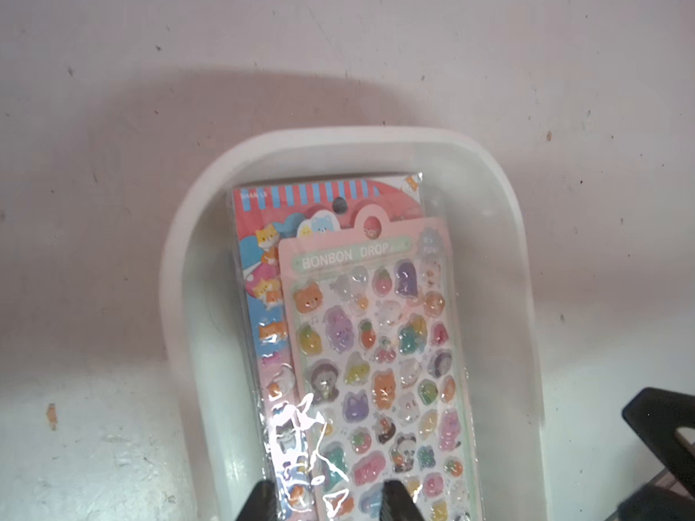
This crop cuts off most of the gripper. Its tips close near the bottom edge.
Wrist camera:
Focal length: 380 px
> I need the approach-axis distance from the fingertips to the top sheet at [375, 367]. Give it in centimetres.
8.3 cm
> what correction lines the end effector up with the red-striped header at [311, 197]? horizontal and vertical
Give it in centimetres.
left 0.6 cm, up 4.8 cm
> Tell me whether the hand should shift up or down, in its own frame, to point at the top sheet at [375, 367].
down
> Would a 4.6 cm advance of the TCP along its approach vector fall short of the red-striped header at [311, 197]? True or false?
true
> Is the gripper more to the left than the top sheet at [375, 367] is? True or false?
true
